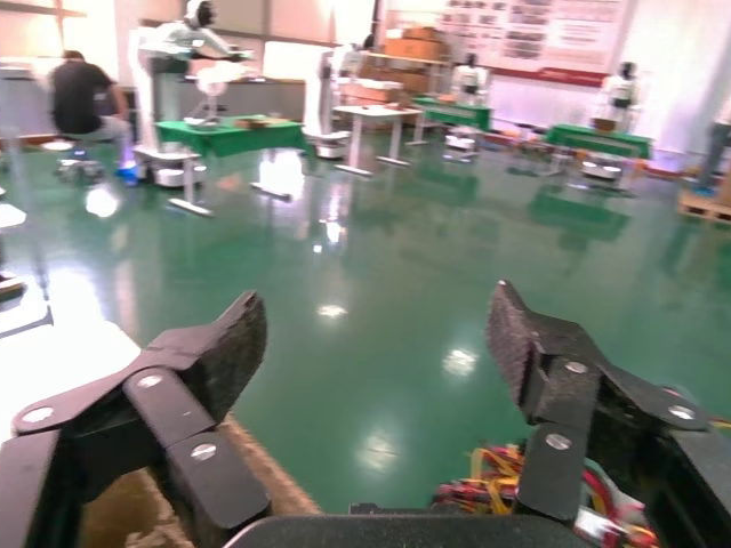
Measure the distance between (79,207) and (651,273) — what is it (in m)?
4.595

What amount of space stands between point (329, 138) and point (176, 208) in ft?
9.357

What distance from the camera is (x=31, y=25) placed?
17.648ft

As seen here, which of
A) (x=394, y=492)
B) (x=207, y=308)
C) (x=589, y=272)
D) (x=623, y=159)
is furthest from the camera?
(x=623, y=159)

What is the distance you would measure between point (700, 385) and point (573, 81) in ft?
22.031

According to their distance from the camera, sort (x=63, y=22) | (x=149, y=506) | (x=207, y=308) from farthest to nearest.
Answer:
(x=63, y=22) > (x=207, y=308) > (x=149, y=506)

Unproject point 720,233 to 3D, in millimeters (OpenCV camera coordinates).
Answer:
(3548, -405, 5119)

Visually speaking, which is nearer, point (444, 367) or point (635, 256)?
point (444, 367)

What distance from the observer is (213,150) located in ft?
12.329

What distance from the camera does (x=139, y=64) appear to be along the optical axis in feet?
13.788

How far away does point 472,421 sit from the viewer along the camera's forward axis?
2.101 m

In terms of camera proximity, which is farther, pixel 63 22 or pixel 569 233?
pixel 63 22

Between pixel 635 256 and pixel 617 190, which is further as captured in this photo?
pixel 617 190

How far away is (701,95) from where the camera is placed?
719.9 cm

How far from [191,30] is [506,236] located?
3.140 meters

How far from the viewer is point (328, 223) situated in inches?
165.04

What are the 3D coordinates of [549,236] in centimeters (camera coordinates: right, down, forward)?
(163.5, -32.9, 450.7)

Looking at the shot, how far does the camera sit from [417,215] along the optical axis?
4.592 m

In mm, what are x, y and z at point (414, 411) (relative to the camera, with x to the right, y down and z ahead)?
(204, 586, 2125)

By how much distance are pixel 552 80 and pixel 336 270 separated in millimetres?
6672

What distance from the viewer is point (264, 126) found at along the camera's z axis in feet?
13.421

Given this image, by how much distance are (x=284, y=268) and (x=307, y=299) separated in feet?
1.481

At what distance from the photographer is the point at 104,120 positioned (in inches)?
180.53
